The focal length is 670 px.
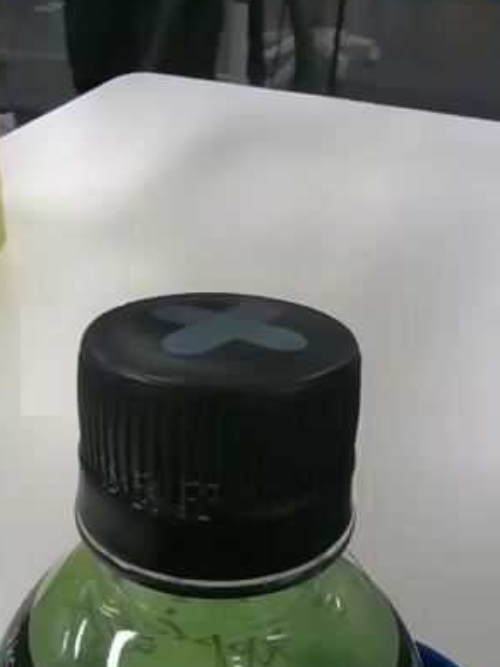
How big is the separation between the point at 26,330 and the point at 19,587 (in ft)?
0.70

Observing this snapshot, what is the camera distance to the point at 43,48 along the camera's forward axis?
3.68 metres

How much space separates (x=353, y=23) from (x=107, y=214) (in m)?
4.62

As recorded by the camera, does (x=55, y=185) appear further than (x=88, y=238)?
Yes

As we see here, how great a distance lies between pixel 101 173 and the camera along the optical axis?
2.291ft

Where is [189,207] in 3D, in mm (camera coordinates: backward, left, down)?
(-639, 57, -114)

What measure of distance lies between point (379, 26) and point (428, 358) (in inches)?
184.38

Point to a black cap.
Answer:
[220, 397]

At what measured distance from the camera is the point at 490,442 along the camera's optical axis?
40.0cm

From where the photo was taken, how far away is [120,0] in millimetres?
1880

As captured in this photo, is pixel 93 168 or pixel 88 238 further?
pixel 93 168

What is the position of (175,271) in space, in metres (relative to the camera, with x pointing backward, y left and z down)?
(-0.545, 0.060, -0.049)

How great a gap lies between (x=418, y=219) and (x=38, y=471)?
0.42 metres

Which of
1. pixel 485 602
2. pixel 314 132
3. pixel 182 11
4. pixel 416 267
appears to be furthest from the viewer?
pixel 182 11

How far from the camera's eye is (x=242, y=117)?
846 mm

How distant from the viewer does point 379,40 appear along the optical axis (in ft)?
14.29

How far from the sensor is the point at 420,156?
2.503 ft

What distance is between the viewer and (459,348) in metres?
0.48
